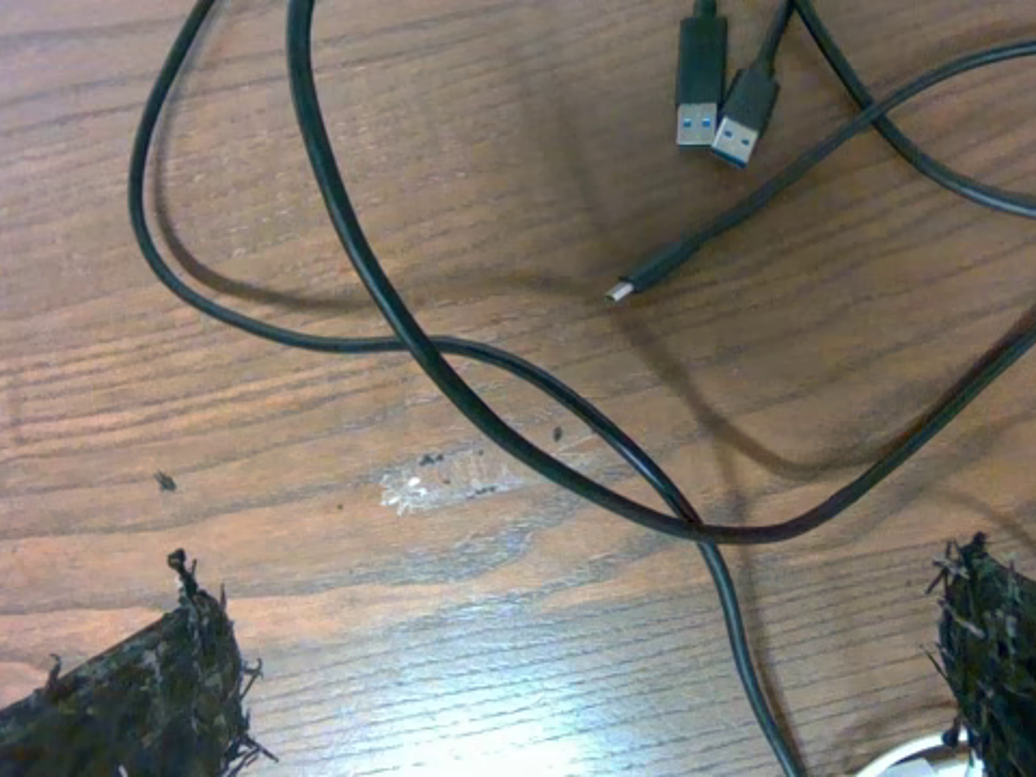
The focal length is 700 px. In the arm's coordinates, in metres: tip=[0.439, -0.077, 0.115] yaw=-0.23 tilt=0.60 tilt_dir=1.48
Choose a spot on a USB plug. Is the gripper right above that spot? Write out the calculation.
USB plug: at (698, 96)
Going straight down, the gripper lands at: (610, 564)
Error right in the picture ≈ 0.030 m
Error up in the picture ≈ 0.149 m
Picture right, in the arm's axes = (cos(yaw), sin(yaw)) = (cos(-0.23), sin(-0.23)) = (0.974, -0.228)
Picture up, in the arm's axes = (-sin(yaw), cos(yaw)) = (0.228, 0.974)
Move = error right · picture right + error up · picture up = 0.030 · (0.974, -0.228) + 0.149 · (0.228, 0.974) = (0.063, 0.138) m
New position = tip + move = (0.439, -0.077) + (0.063, 0.138) = (0.502, 0.061) m
Distance to move = √(0.063² + 0.138²) = 0.152 m
Lined up (within 0.02 m)? 0.152 ≥ 0.02, so no
